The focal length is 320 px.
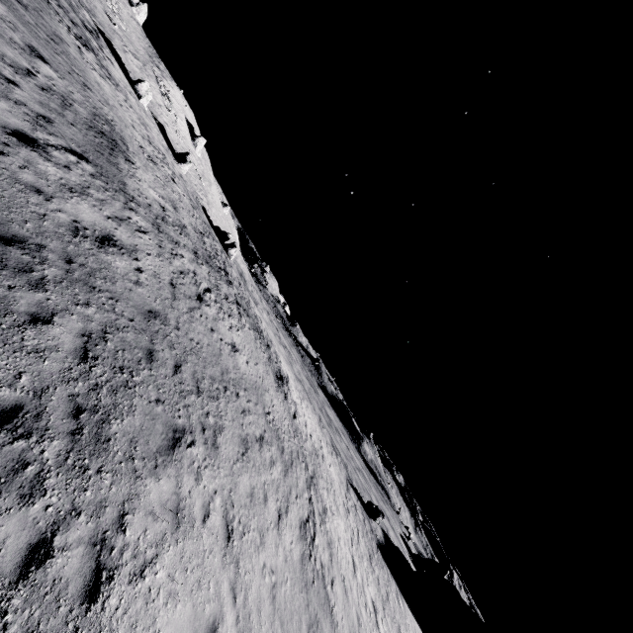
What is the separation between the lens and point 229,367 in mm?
14305

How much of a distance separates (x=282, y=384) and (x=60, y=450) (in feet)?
63.0

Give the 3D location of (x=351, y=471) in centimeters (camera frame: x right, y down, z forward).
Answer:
(471, 2079, 4250)

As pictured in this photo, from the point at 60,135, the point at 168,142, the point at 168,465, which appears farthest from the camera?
the point at 168,142

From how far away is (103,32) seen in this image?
3703 centimetres

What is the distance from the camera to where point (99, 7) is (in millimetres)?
40156

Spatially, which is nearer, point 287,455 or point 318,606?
point 318,606

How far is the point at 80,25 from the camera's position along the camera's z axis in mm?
24547

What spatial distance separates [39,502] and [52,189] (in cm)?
819

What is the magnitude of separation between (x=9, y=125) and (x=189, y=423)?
935 cm

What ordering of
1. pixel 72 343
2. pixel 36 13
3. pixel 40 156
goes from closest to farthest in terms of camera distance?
1. pixel 72 343
2. pixel 40 156
3. pixel 36 13

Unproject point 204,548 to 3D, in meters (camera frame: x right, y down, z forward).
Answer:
(-2.60, 5.38, 7.34)

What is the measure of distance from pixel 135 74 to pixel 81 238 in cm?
4900

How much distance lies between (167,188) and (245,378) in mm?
15058

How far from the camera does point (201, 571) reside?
694 cm

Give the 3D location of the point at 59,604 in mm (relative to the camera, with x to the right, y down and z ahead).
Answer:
(-3484, 3914, 4297)

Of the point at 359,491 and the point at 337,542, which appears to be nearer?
the point at 337,542

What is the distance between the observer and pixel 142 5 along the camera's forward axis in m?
54.8

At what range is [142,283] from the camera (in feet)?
35.0

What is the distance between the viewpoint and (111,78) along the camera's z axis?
2414 centimetres

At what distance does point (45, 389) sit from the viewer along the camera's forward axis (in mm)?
5629

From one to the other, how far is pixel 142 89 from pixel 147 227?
36.3 m

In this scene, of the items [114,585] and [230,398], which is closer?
[114,585]
